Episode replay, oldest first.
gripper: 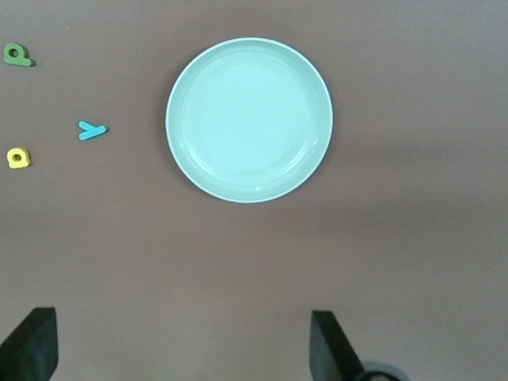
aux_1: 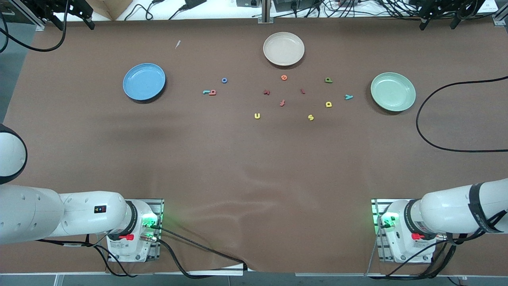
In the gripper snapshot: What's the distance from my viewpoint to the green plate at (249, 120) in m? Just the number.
0.534
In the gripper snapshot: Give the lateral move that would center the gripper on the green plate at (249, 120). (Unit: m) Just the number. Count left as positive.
-0.056
